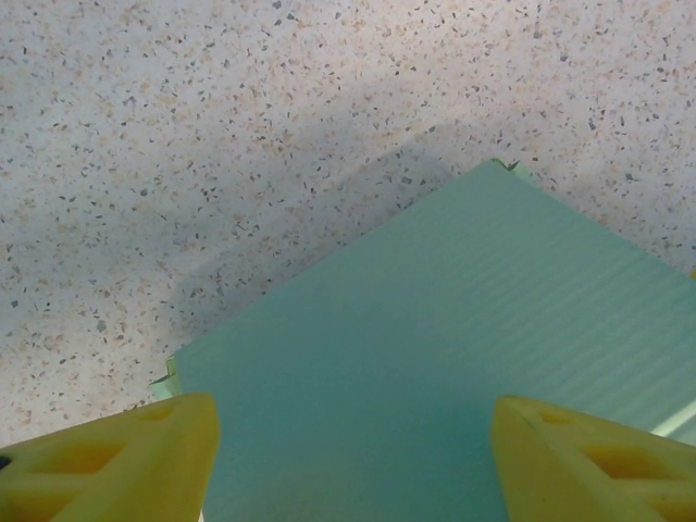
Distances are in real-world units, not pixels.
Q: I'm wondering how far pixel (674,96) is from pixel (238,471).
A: 26.1cm
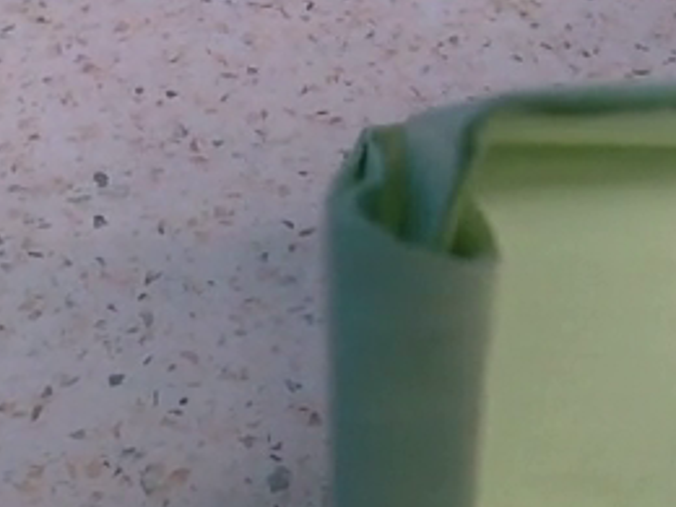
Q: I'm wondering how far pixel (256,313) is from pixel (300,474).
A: 3.8cm
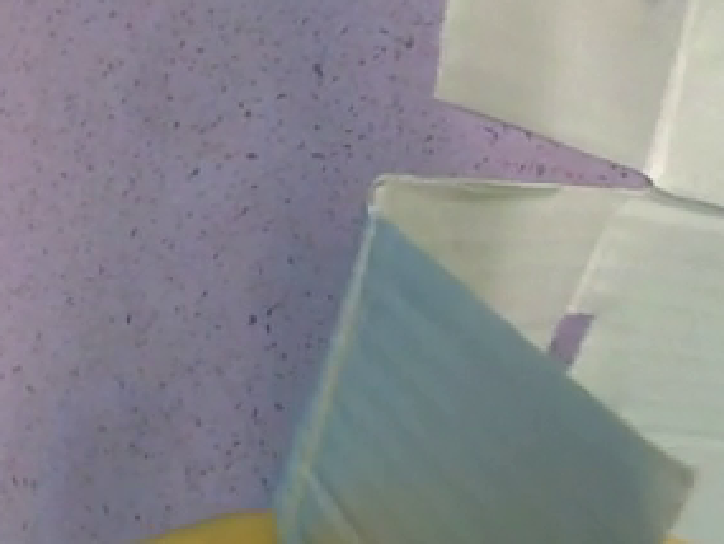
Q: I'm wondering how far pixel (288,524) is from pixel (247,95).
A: 36.4cm
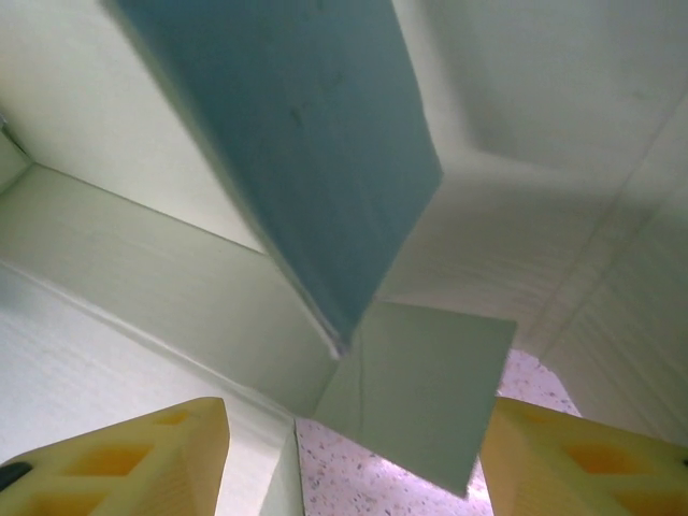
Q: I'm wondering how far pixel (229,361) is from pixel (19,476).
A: 6.4cm
